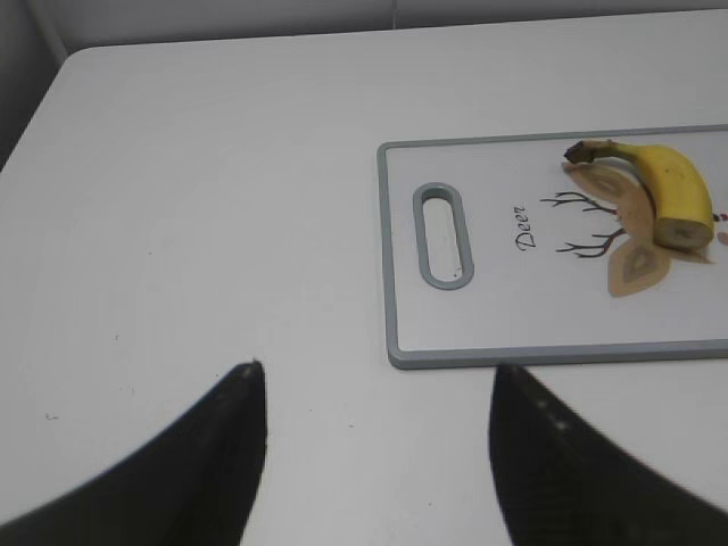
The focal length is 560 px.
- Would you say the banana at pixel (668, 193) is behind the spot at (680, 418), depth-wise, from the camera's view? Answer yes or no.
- yes
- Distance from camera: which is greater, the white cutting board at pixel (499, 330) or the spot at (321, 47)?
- The more distant is the spot at (321, 47).
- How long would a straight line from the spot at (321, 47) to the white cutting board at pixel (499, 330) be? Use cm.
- About 40.9 cm, straight-line.
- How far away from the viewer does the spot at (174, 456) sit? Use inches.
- Looks like 3.4 in.
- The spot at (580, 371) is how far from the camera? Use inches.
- Roughly 14.4 in from the viewpoint.
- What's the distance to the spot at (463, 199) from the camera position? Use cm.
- Roughly 46.3 cm from the viewpoint.
